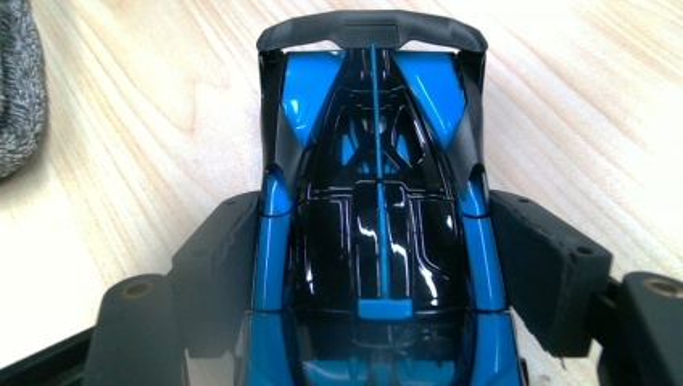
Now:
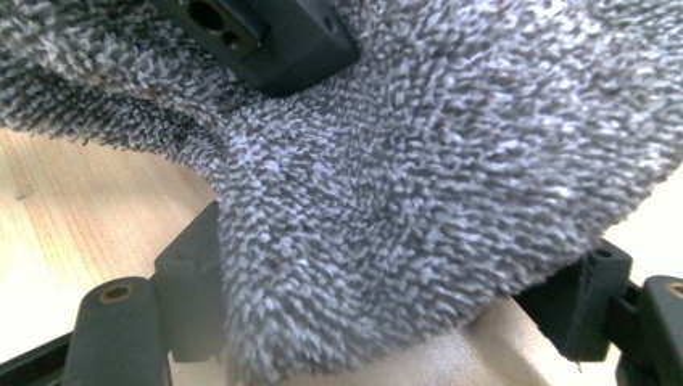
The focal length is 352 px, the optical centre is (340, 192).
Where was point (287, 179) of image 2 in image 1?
out of view
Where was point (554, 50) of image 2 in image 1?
out of view
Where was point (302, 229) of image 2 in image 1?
out of view
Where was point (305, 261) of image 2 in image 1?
out of view
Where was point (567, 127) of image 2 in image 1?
out of view
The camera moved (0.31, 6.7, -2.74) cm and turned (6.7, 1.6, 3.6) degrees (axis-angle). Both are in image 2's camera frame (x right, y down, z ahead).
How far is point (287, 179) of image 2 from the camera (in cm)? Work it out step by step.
Match in image 1: out of view, so can't triangulate
Estimated depth ≈ 5.3 cm
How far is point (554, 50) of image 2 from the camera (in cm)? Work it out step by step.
Match in image 1: out of view, so can't triangulate
Estimated depth ≈ 4.1 cm
